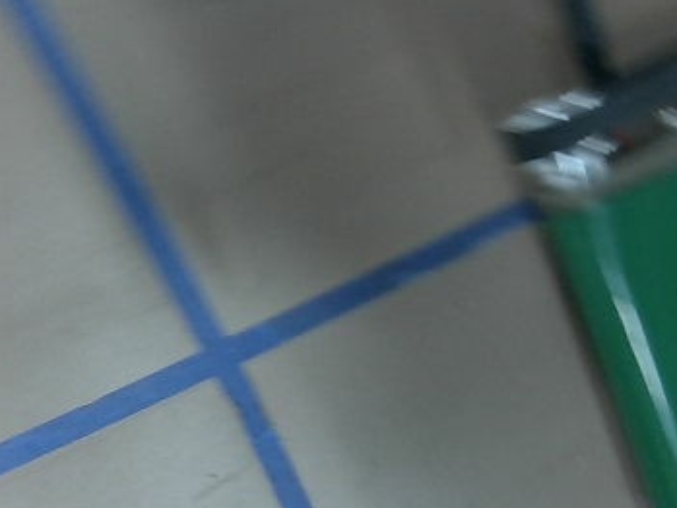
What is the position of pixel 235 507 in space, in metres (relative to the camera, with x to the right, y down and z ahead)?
(-0.034, 0.085, 0.301)

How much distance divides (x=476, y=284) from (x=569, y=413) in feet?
0.19

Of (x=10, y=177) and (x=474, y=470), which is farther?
(x=474, y=470)

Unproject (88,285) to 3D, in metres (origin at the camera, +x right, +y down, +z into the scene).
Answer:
(-0.080, 0.010, 0.290)

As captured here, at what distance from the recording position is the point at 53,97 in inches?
11.11

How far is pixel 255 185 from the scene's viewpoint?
29.3 cm

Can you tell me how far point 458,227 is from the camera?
29.7 cm

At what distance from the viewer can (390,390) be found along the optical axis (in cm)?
30.3

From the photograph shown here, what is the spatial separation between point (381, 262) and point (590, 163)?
75mm

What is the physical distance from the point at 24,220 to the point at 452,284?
0.14m

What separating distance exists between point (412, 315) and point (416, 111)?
6.7 centimetres

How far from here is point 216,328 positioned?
297mm

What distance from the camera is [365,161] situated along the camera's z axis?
294mm

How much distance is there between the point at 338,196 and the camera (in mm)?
295

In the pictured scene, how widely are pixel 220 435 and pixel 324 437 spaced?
35 millimetres

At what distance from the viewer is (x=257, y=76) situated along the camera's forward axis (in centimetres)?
28.8

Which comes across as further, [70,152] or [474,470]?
[474,470]

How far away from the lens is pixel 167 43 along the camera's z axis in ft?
0.93

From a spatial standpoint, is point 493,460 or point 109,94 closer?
point 109,94

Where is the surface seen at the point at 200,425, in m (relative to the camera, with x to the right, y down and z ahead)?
(-0.045, 0.057, 0.296)

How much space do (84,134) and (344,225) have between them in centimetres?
8.7
